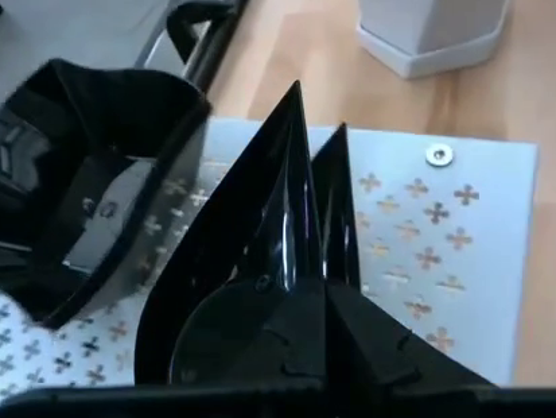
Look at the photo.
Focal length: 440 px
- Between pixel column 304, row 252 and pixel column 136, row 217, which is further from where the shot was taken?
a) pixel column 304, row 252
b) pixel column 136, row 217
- b)
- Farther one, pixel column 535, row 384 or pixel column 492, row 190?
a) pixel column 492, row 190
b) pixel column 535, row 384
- b)
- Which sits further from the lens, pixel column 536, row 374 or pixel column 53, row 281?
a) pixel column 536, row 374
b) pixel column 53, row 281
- a)
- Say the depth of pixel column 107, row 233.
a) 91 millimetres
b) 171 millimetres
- b)
